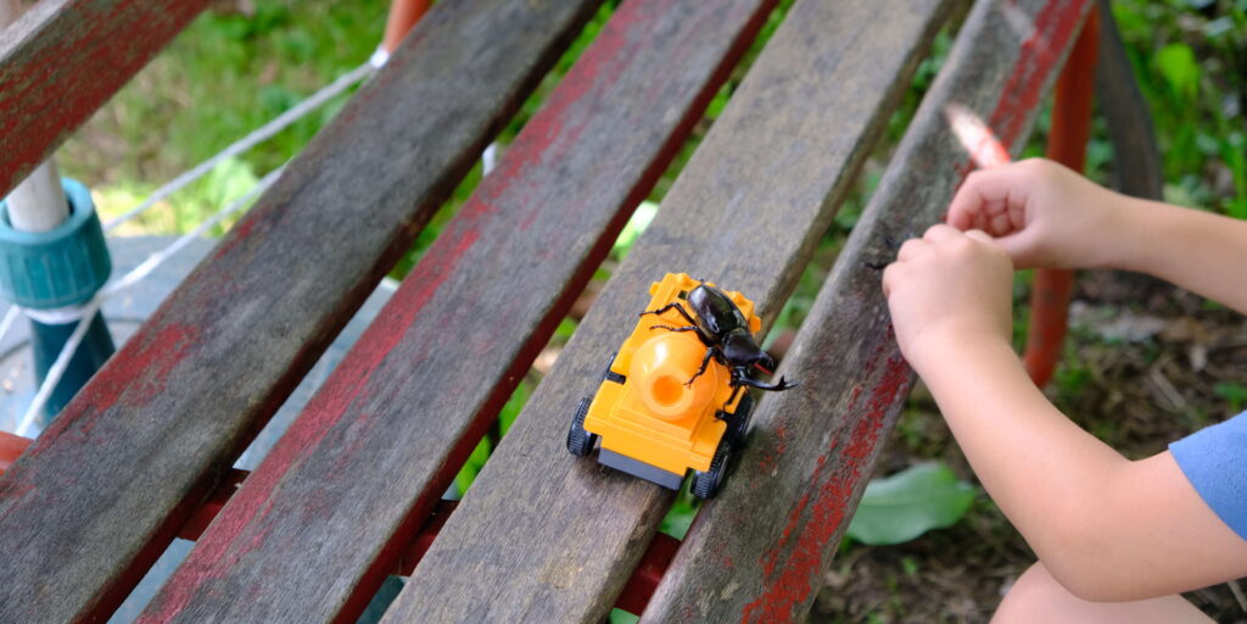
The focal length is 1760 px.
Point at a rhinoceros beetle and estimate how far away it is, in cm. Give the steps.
Pixel: (723, 336)
Opposite edges: (674, 301), (779, 391)
Apparent span = sqrt((779 - 674)**2 + (391 - 301)**2) = 138 px
Actual span ~ 5.6 cm
Distance from the camera = focal length * actual span / apparent span = 1760 * 5.6 / 138 = 71.4 cm
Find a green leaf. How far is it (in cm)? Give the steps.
Pixel: (911, 505)
Opposite edges: (848, 529), (969, 484)
Apparent span = sqrt((969 - 848)**2 + (529 - 484)**2) = 129 px
Actual span ~ 7.7 cm
Distance from the camera = focal length * actual span / apparent span = 1760 * 7.7 / 129 = 105.1 cm
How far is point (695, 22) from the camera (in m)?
0.95
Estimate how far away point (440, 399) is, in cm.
76.3
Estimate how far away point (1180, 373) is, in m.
1.23
